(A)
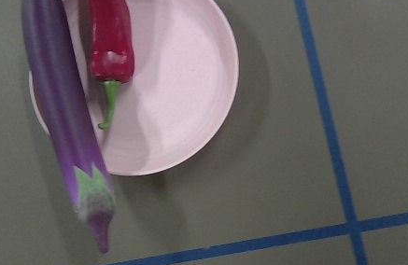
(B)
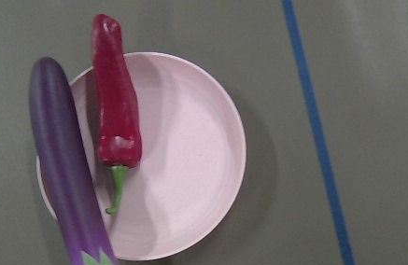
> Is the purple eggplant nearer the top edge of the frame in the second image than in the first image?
no
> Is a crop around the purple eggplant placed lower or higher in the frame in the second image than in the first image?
lower
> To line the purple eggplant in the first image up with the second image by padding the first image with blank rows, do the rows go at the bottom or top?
top
